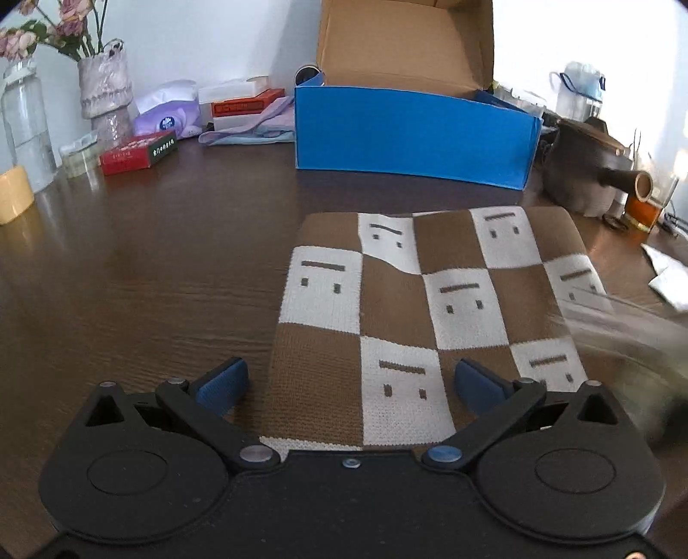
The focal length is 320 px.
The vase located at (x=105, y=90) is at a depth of 19 inches.
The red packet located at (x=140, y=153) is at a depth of 15 inches.
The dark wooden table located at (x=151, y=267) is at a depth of 8 inches.
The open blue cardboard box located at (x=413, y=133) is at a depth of 13 inches.
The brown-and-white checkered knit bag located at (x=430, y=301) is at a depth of 7 inches.
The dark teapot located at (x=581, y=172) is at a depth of 12 inches.
